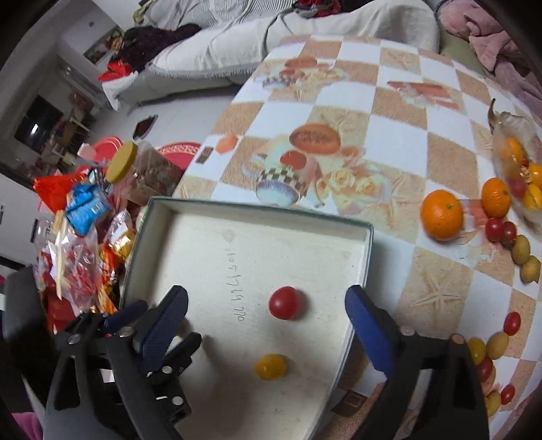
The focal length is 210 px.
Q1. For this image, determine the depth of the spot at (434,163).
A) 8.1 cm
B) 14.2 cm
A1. B) 14.2 cm

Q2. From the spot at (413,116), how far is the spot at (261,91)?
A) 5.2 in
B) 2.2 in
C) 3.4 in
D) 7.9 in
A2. D) 7.9 in

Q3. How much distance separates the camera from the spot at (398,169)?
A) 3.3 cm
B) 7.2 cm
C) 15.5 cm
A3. C) 15.5 cm

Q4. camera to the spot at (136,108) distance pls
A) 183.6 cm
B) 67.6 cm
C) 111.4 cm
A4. A) 183.6 cm

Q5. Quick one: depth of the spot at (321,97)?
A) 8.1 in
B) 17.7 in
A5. A) 8.1 in

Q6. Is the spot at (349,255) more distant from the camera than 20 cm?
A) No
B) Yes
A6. A) No

